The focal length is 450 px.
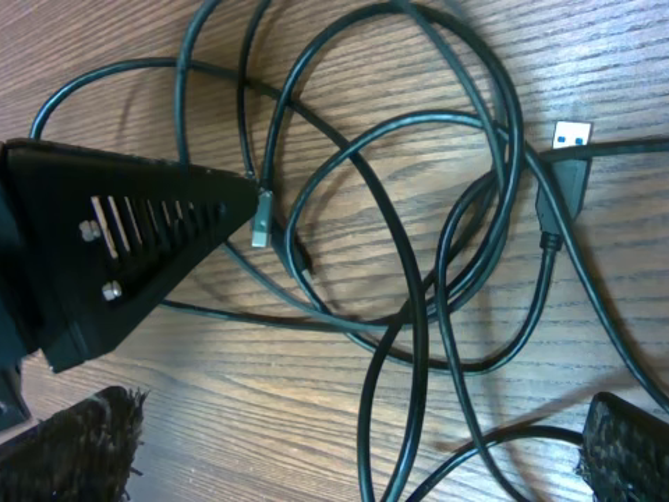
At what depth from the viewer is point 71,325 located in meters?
0.146

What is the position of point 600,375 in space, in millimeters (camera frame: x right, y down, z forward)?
(107, 50, 173)

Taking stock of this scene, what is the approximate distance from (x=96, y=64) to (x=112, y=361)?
219mm

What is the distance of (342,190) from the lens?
0.219m

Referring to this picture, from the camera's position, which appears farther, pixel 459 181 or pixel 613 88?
pixel 459 181

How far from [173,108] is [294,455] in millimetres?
220

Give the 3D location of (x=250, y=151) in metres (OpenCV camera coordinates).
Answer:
(-0.044, -0.053, 0.245)

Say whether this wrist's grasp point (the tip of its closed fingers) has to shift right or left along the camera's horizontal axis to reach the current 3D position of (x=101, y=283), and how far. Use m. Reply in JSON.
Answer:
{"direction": "left", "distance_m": 0.081}

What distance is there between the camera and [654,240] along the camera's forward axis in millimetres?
153

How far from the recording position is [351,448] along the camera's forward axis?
0.829 ft

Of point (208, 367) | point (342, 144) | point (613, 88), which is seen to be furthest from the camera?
point (208, 367)

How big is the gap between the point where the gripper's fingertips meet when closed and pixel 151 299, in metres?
0.101

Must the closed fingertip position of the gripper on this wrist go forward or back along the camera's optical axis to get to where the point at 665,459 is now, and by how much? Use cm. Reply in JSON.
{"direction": "back", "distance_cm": 2.7}

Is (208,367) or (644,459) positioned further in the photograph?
(208,367)

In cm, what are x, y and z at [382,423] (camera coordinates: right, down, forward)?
(2.6, 9.1, 23.7)

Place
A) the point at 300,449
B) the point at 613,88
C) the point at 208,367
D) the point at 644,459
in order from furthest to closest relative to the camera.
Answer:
the point at 208,367 > the point at 300,449 > the point at 613,88 > the point at 644,459

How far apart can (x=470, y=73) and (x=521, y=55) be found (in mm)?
20

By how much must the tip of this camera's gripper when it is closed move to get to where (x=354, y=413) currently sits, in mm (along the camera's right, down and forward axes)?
(4, 54, 152)

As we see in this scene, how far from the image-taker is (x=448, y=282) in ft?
0.650

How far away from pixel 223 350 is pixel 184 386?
0.183ft

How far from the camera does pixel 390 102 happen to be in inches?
7.73

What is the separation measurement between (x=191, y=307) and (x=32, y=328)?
163 mm

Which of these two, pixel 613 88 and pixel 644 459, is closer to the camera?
pixel 644 459

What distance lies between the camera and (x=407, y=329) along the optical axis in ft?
0.707

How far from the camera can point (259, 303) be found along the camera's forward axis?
0.873 feet

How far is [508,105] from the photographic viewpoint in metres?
0.161

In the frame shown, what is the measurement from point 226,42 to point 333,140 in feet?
0.276
